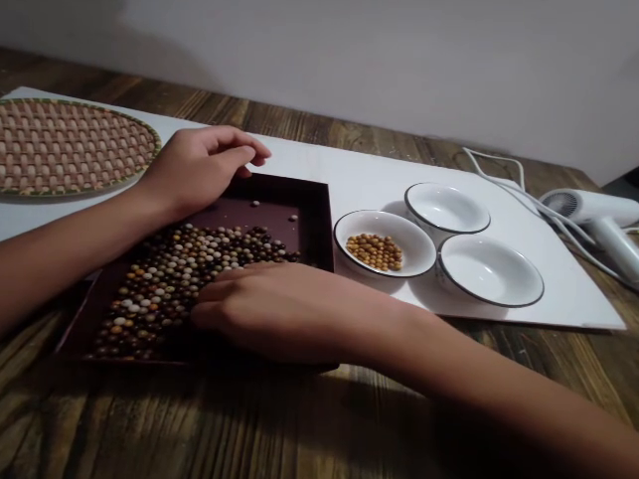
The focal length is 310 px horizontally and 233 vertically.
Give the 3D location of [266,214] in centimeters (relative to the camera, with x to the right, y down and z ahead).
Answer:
(-6.3, -3.9, 35.8)

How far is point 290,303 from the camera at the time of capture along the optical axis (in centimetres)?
17.6

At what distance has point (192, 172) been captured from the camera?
0.23 m

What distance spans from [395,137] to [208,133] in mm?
459

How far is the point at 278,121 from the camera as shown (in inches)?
21.43

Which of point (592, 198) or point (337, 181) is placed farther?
point (592, 198)

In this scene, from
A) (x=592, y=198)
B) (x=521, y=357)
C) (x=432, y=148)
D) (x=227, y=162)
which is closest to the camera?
(x=227, y=162)

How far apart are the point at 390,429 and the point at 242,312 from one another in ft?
0.62

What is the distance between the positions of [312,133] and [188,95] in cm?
23.3

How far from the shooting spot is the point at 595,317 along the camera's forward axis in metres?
0.38

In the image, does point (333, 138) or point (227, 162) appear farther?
point (333, 138)

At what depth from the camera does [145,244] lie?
28.6cm

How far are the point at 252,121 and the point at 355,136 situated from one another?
18.7 cm

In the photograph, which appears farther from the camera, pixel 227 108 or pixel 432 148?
pixel 432 148

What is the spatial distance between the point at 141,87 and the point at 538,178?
0.78m

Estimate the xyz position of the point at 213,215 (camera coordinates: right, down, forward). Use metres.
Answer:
(-0.117, -0.035, 0.334)

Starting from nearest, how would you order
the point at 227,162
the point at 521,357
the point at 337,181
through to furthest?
the point at 227,162 < the point at 521,357 < the point at 337,181

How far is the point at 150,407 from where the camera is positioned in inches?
8.32

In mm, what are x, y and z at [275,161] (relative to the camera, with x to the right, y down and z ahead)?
(-64, -147, 441)

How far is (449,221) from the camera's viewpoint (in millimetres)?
408

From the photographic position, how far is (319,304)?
0.18 meters

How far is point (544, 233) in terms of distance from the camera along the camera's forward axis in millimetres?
476

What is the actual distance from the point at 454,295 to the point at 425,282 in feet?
0.11
